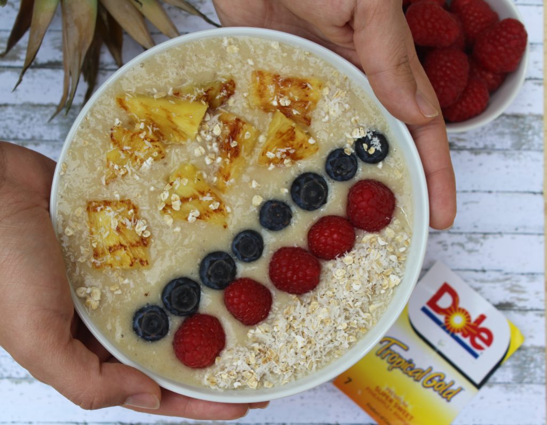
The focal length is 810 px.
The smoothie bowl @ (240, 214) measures 5.9 inches across.
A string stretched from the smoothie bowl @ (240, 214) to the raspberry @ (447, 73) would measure 4.8 inches.
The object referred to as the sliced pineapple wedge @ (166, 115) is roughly 1.3 inches long.
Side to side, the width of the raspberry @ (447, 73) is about 0.8 inches.
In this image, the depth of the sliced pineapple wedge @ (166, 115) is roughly 12.7 inches.
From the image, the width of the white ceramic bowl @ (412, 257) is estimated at 5.9 inches.
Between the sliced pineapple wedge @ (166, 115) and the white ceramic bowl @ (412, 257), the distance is 4.5 inches.
